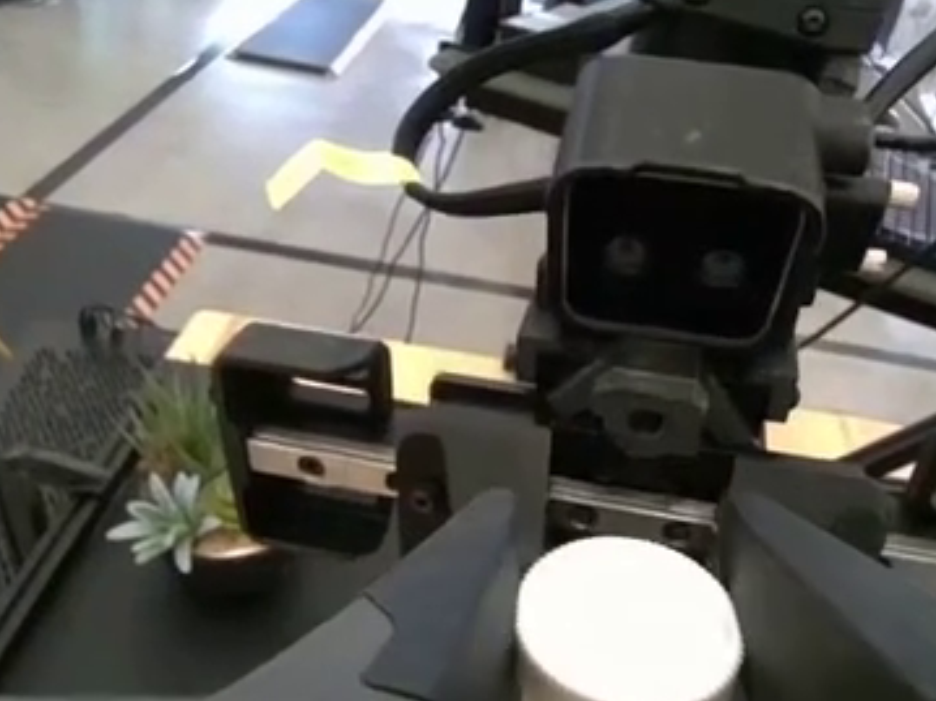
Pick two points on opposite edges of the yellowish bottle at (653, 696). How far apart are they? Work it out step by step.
True size ~ 2.2 cm
Endpoints: (525, 693), (729, 698)
Apparent size = sqrt((729 - 525)**2 + (698 - 693)**2) = 204 px
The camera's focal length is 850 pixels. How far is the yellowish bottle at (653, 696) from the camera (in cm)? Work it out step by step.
Distance = focal length * true size / apparent size = 850 * 2.2 / 204 = 9.2 cm
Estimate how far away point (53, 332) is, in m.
1.134
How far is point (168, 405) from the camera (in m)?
0.539
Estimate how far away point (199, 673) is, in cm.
51.3
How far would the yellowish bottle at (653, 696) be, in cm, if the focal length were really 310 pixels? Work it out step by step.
Distance = focal length * true size / apparent size = 310 * 2.2 / 204 = 3.3 cm
